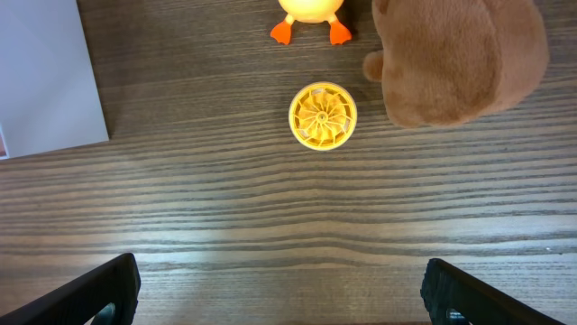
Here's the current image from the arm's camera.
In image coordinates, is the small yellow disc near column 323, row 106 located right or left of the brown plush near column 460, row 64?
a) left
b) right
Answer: a
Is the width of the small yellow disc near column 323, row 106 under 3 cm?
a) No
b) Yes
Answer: a
